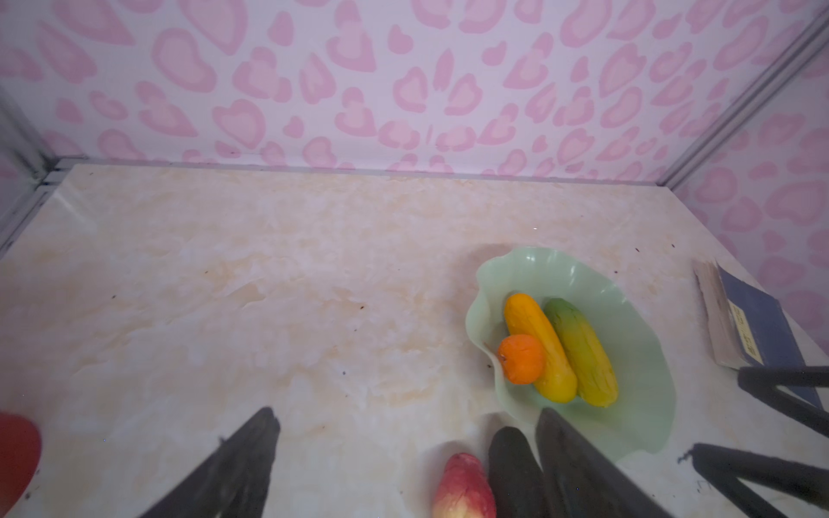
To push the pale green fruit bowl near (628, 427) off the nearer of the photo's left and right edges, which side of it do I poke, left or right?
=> left
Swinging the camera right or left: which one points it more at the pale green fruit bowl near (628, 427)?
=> right
